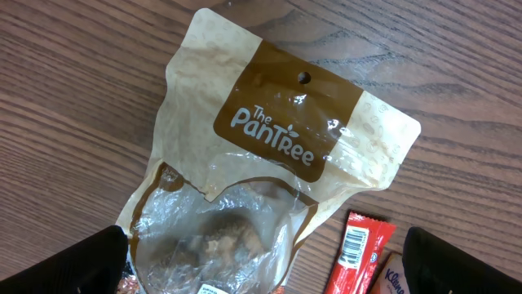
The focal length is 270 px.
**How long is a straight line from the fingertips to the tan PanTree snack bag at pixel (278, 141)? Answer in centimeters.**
7.0 cm

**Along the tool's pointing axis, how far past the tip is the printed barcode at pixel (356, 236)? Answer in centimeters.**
7.1 cm

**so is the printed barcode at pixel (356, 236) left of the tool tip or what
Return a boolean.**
false

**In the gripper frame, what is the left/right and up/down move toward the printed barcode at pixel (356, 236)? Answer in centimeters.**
right by 6.8 cm, down by 6.8 cm

